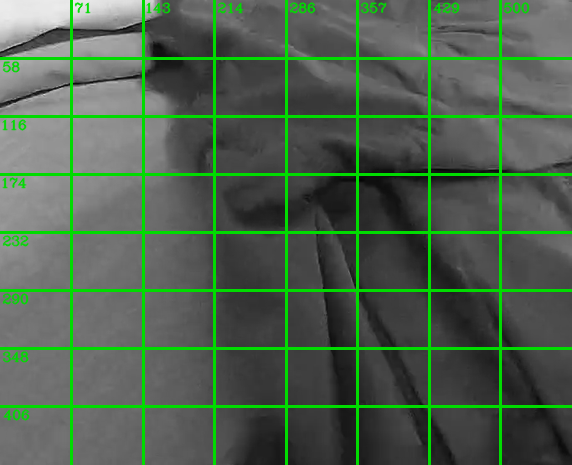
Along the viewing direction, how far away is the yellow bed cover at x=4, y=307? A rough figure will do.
I'd estimate 163 mm.
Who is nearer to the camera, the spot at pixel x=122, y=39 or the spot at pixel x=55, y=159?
The spot at pixel x=55, y=159 is closest.
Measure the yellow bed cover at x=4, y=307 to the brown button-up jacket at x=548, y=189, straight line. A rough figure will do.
Estimated: 251 mm.
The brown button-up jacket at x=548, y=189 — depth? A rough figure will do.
Approximately 237 mm.
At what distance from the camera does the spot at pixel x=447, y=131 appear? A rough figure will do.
Its depth is about 231 mm.
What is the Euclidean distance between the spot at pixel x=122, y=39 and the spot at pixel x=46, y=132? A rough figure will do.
About 65 mm apart.
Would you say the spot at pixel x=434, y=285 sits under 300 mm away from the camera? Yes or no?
Yes.
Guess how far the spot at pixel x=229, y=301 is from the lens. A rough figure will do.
186 mm or so.
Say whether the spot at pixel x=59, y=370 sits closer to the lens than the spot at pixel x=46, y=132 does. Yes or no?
Yes.
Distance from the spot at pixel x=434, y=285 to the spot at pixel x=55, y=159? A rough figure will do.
It comes to 175 mm.
